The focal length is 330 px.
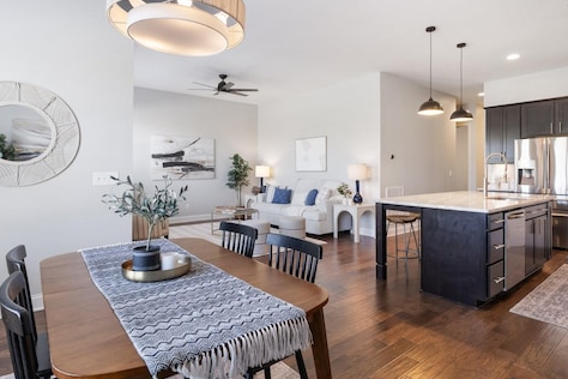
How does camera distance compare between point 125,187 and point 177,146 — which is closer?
point 125,187

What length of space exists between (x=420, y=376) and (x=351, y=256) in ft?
8.93

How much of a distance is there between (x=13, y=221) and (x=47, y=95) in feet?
3.70

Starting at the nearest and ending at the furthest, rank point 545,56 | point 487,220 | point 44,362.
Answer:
1. point 44,362
2. point 487,220
3. point 545,56

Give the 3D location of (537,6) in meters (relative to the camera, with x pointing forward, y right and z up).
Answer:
(3.37, 2.72, 1.97)

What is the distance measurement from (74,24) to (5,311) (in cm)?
299

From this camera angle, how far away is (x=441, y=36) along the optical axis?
4.17 meters

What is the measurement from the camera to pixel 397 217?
14.1ft

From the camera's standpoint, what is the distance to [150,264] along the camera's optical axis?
5.35 feet

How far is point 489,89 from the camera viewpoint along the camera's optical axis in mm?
6170

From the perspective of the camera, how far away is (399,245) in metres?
5.48

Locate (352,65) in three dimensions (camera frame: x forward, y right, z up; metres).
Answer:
(5.46, 1.18, 2.13)

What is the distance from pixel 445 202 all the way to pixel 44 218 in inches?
152

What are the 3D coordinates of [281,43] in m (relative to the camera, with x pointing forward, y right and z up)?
(4.54, -0.04, 2.07)

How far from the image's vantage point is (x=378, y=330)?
103 inches

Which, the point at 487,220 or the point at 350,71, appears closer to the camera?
the point at 487,220

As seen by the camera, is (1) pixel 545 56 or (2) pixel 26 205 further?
(1) pixel 545 56

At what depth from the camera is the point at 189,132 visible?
7.88 meters

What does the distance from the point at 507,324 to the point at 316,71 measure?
4.70m

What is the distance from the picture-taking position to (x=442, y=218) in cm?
319

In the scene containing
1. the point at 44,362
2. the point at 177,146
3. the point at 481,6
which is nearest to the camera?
the point at 44,362

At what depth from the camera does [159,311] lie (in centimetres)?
126

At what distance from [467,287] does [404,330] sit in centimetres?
87
